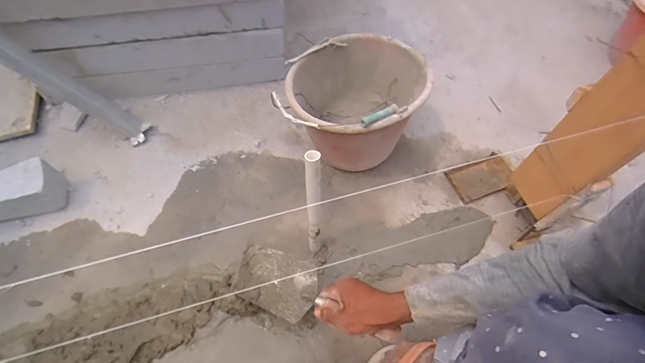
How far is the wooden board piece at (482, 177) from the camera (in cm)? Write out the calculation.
Opposite edges: (454, 190), (509, 166)
True size ≈ 13.9 cm
Size in pixels = √((509 − 454)² + (190 − 166)²) = 60 px
Focal length ≈ 350 px
Depth = focal length × true size / size in pixels = 350 × 13.9 / 60 = 81.1 cm
